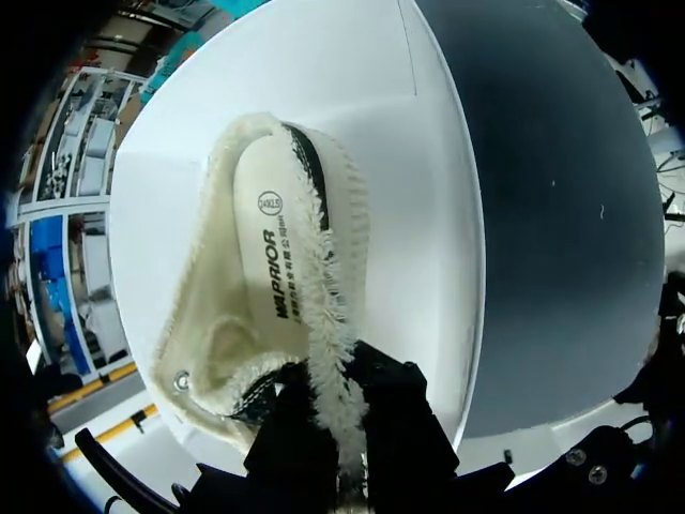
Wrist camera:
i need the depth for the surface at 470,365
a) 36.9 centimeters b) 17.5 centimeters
b
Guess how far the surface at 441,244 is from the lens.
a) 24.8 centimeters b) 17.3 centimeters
b
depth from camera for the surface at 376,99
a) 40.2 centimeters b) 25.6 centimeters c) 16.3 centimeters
c
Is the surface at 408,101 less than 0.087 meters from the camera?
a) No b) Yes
a
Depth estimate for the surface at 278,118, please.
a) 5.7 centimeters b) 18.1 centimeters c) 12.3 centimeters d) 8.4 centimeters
b
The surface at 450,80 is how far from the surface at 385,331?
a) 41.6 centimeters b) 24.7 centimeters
b
